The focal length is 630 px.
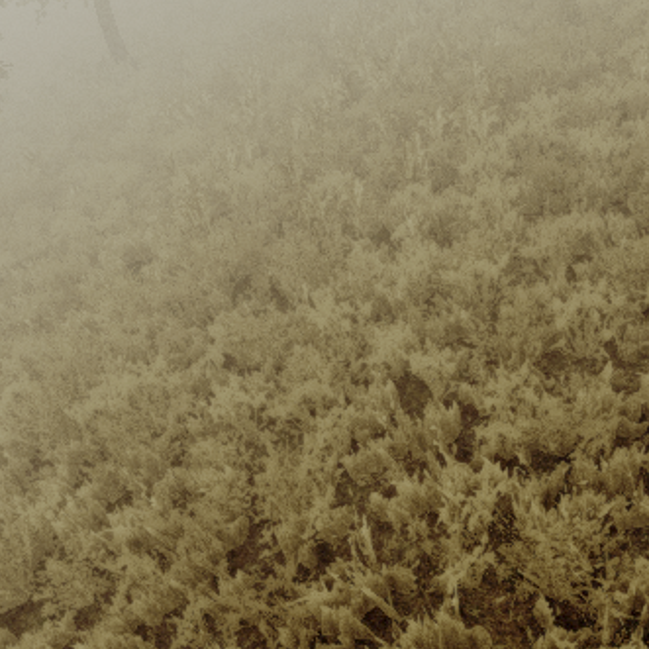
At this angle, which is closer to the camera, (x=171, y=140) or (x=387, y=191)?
(x=387, y=191)

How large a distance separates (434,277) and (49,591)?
4047 millimetres

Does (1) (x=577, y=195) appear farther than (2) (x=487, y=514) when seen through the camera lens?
Yes

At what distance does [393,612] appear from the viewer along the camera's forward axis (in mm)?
3642

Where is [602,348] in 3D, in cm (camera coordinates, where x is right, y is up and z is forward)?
(205, -19, 464)

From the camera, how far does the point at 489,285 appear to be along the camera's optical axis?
19.1ft

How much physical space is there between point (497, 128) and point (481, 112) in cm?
86

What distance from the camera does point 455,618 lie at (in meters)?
3.43

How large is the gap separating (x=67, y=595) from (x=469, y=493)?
295 centimetres

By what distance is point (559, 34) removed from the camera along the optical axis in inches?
353

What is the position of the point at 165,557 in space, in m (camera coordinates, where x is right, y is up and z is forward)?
(-1.22, -1.80, 4.64)

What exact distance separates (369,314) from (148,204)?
532 centimetres

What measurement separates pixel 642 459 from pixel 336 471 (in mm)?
2014

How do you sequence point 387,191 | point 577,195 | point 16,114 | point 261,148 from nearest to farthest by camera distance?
point 577,195 → point 387,191 → point 261,148 → point 16,114

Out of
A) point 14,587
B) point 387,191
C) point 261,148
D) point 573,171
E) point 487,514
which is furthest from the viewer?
point 261,148

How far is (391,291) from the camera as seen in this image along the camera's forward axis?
5.87 m

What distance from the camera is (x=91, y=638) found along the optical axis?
4.13m

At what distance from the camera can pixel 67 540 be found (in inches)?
191

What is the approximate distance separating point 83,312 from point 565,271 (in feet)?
16.8

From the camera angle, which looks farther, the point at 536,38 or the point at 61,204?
the point at 61,204

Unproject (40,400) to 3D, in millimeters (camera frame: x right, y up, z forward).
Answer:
(-2614, -723, 5701)

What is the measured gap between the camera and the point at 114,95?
1463 centimetres

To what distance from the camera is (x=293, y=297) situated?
22.3ft
